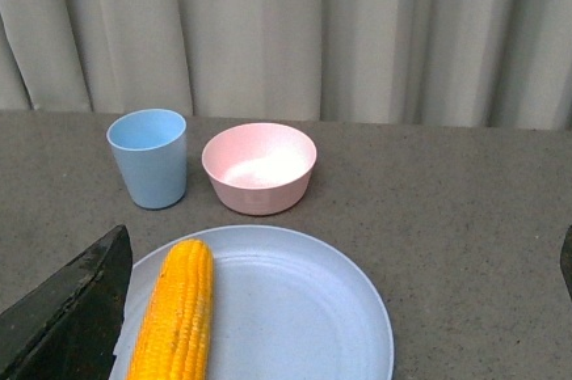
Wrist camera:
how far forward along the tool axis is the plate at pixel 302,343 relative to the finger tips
about 18.0 centimetres
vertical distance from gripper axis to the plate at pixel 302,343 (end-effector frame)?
down 27.2 centimetres
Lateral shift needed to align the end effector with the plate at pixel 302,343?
left 0.2 centimetres
